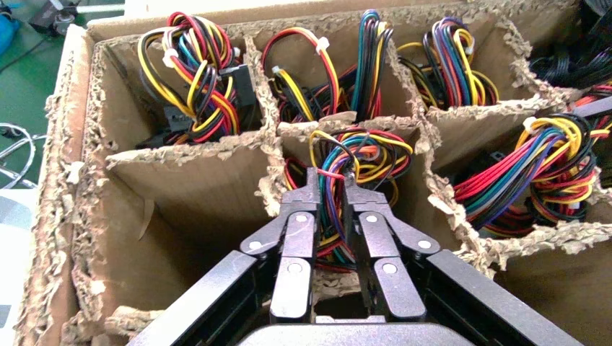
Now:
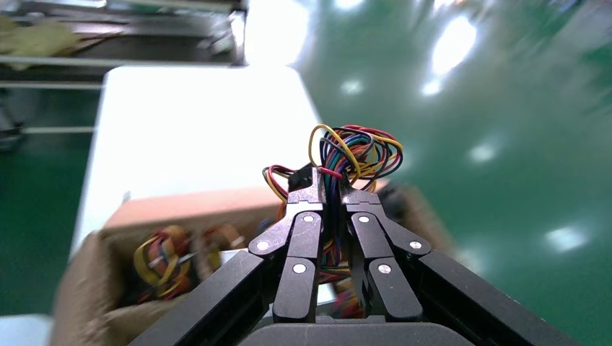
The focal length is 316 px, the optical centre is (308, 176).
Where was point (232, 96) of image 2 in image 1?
out of view
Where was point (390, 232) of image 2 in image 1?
on the gripper
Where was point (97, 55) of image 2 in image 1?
out of view
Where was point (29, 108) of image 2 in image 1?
out of view
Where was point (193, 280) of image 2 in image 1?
[247, 114]
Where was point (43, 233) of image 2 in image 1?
hidden
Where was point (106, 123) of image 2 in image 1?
out of view
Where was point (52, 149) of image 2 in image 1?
hidden
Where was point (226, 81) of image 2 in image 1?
out of view
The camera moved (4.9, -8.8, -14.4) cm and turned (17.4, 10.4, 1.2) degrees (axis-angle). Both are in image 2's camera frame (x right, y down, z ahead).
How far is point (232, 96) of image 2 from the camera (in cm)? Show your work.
Match in image 1: out of view, so can't triangulate
Estimated depth ≈ 98.2 cm
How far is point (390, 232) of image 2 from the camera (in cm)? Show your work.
Match in image 1: it moves with the camera, so can't triangulate
Estimated depth ≈ 10.8 cm
